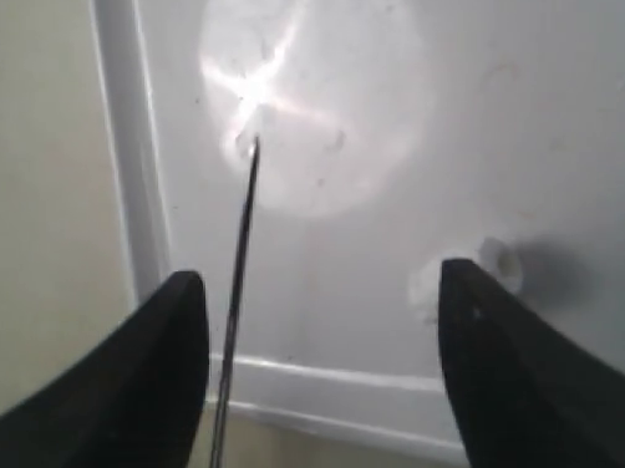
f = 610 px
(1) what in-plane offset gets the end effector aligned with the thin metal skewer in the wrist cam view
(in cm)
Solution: About 3.3 cm left and 8.1 cm down.
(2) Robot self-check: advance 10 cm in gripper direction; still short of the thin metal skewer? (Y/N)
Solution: N
